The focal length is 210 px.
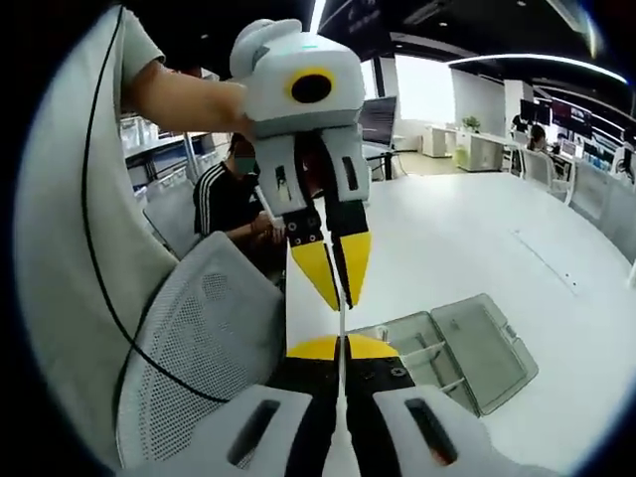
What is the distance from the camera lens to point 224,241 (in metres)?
0.287

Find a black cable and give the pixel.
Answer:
[92,250]

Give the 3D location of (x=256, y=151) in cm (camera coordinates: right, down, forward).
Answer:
(-5.4, -6.4, 13.1)

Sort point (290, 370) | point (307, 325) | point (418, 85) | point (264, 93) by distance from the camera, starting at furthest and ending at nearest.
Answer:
point (418, 85) > point (307, 325) > point (264, 93) > point (290, 370)

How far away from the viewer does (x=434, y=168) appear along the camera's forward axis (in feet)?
10.758

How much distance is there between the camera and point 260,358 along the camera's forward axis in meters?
0.256

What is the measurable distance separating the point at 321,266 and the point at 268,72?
11.9 centimetres

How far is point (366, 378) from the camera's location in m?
0.069

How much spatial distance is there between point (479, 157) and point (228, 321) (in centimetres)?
421.6

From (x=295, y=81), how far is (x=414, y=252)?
39.4cm

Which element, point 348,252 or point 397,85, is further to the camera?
point 397,85

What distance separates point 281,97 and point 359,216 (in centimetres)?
8.9

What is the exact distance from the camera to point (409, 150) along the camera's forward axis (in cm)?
432.4

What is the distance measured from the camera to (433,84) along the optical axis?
3.410m

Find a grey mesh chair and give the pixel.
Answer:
(204, 338)

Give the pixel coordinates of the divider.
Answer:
[342, 343]

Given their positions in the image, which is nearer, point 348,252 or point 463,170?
point 348,252

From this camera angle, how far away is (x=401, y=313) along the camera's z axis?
0.298 metres

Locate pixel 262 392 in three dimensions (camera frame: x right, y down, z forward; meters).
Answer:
(-0.024, 0.050, 0.055)

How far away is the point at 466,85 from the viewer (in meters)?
3.273
